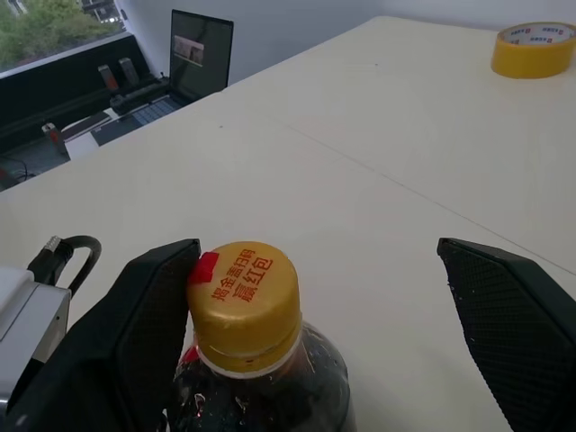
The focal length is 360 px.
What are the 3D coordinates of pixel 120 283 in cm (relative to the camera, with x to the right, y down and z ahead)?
(-3.2, 1.4, 7.0)

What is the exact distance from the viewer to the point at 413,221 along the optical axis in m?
0.305

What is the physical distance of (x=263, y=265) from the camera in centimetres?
9.4

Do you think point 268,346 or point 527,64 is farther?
point 527,64

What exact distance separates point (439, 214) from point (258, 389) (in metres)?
0.253

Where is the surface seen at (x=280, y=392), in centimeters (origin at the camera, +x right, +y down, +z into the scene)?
(-0.1, 5.2, 10.3)

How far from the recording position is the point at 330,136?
16.95 inches

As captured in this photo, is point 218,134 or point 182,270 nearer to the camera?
point 182,270

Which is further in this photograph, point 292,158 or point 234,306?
point 292,158

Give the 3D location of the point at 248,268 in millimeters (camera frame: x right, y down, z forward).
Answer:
(-9, 14, 93)

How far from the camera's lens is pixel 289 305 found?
3.52 inches

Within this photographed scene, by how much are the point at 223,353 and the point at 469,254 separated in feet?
0.218

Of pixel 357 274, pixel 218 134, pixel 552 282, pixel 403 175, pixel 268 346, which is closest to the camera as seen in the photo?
pixel 552 282

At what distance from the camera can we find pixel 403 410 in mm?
195

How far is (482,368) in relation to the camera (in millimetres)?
81

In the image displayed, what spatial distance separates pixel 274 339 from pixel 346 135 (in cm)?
36.7

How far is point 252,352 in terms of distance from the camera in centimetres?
8.9

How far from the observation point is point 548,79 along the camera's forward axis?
43.0cm

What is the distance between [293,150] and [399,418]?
11.89 inches

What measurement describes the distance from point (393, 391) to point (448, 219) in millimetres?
156

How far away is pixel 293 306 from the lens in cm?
9.2

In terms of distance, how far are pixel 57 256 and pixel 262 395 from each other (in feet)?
0.367

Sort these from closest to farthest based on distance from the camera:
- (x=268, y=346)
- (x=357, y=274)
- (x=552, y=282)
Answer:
(x=552, y=282), (x=268, y=346), (x=357, y=274)
